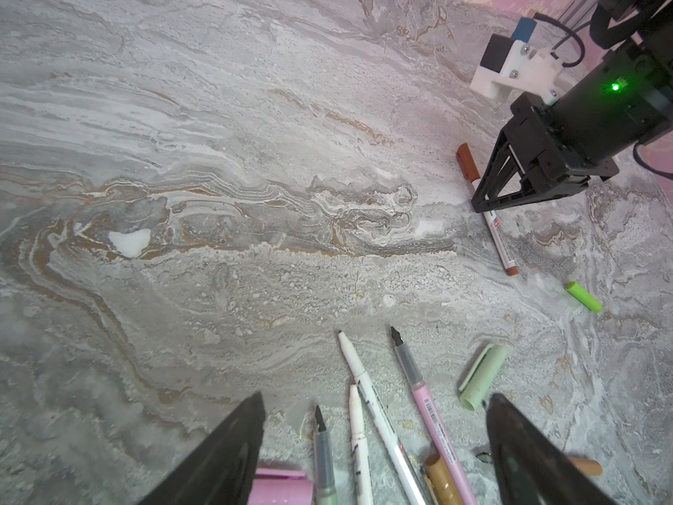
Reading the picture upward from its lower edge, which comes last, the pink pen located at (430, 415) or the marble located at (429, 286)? the marble
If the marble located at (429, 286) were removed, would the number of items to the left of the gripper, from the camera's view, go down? no
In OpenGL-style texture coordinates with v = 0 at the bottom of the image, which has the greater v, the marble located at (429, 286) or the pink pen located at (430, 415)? the marble
